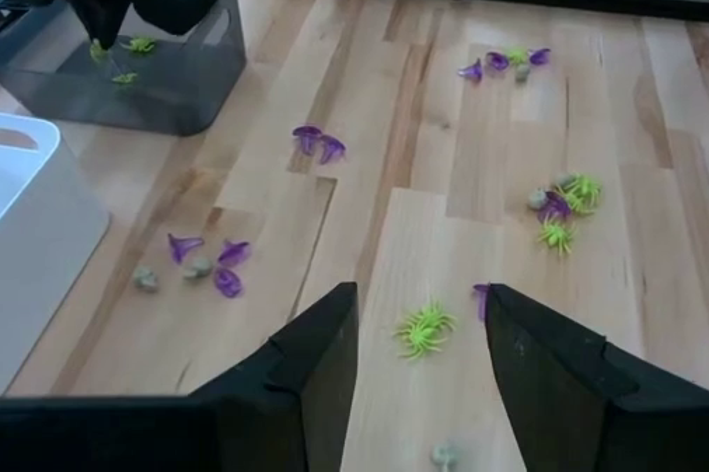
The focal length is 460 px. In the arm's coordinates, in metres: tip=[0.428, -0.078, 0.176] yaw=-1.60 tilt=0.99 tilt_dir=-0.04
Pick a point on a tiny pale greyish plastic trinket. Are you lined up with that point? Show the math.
Tiny pale greyish plastic trinket: pixel (143, 276)
Going straight down, the gripper lands at: (394, 447)
Gap right in the image ≈ -0.168 m
Gap up in the image ≈ 0.102 m
Image right, in the arm's axes = (cos(yaw), sin(yaw)) = (cos(-1.60), sin(-1.60)) = (-0.029, -1.000)
Image up, in the arm's axes = (-sin(yaw), cos(yaw)) = (1.000, -0.029)
Move = gap right × image right + gap up × image up = -0.168 × (-0.029, -1.000) + 0.102 × (1.000, -0.029) = (0.107, 0.165) m
Target = tip + move = (0.428, -0.078) + (0.107, 0.165) = (0.535, 0.087) m
Length of the move = √(0.107² + 0.165²) = 0.197 m
Lined up (within 0.02 m)? 0.197 ≥ 0.02, so no
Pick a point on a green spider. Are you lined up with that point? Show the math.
Green spider: pixel (516, 53)
Going straight down, the gripper lands at: (394, 447)
Gap right in the image ≈ 0.123 m
Gap up in the image ≈ 0.348 m
Image right, in the arm's axes = (cos(yaw), sin(yaw)) = (cos(-1.60), sin(-1.60)) = (-0.029, -1.000)
Image up, in the arm's axes = (-sin(yaw), cos(yaw)) = (1.000, -0.029)
Move = gap right × image right + gap up × image up = 0.123 × (-0.029, -1.000) + 0.348 × (1.000, -0.029) = (0.344, -0.133) m
Target = tip + move = (0.428, -0.078) + (0.344, -0.133) = (0.772, -0.211) m
Length of the move = √(0.344² + (-0.133)²) = 0.369 m
Lined up (within 0.02 m)? 0.369 ≥ 0.02, so no
